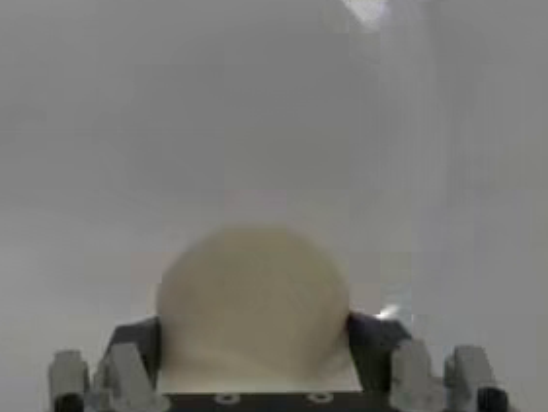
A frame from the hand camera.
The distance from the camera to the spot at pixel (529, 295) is 16.1 inches.
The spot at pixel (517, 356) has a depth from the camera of 16.2 inches.
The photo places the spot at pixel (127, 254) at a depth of 12.2 inches.
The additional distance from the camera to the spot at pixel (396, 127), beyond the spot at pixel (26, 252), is 2.3 inches.
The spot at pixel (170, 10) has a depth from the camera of 12.0 inches.
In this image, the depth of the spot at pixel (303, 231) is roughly 13.5 inches.
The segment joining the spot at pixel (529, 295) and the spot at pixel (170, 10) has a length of 10.8 inches.
